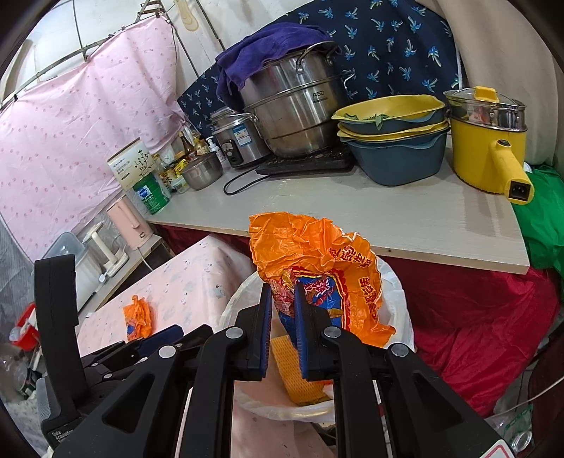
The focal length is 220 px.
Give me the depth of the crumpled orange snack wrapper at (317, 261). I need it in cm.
13.0
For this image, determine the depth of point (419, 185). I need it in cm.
34.1
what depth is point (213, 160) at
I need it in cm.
84.8
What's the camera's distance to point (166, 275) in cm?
49.9
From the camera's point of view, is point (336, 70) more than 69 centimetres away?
no
